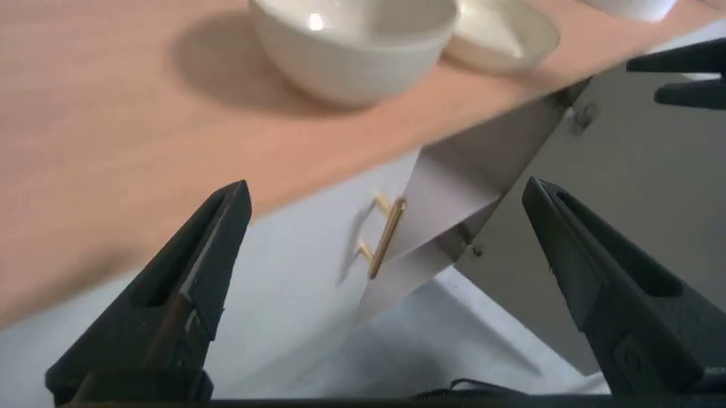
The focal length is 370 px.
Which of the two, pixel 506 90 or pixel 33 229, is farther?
pixel 506 90

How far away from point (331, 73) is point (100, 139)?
0.445 ft

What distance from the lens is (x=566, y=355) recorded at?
33.47 inches

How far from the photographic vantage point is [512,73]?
1.109 ft

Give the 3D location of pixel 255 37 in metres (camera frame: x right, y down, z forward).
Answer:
(-0.088, -0.140, 0.304)

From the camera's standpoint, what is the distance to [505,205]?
76.4 cm

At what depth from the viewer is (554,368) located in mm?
994

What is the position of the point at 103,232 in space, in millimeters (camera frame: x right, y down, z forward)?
(-118, 12, 167)

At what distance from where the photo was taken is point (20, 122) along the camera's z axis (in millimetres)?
202

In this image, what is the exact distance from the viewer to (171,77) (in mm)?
251

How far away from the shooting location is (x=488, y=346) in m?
0.984

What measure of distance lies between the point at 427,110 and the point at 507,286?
2.333ft

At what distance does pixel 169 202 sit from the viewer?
0.184m

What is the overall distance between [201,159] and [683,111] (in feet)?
1.943

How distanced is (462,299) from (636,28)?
0.744 metres

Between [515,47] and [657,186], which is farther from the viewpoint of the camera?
[657,186]

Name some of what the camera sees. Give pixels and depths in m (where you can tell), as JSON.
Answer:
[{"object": "shallow cream dish", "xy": [505, 34], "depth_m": 0.401}, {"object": "deep beige bowl", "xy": [352, 45]}, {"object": "gold handle", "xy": [386, 236]}]

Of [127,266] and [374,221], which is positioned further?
[374,221]
